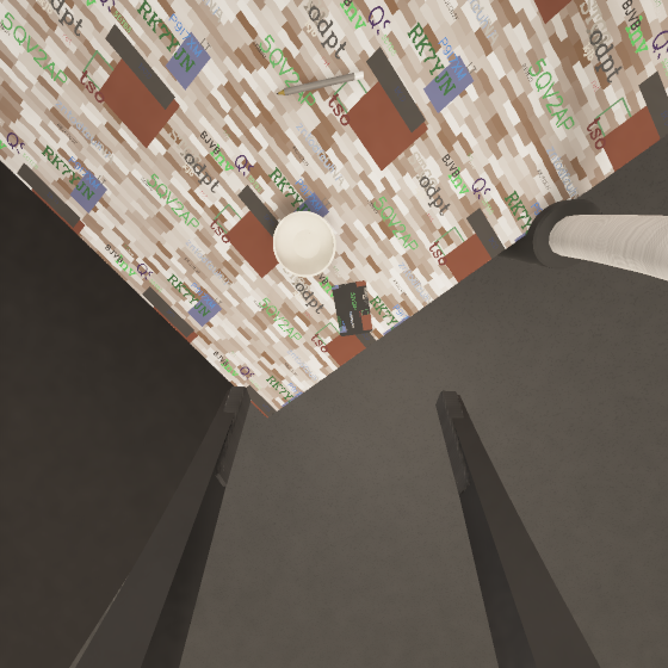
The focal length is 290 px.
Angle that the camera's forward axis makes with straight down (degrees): 21
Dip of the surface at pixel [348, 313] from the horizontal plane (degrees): 0
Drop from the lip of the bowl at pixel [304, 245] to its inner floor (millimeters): 24
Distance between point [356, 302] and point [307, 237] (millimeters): 122
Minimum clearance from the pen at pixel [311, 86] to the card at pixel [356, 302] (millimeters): 248
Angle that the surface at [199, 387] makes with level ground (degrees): 90
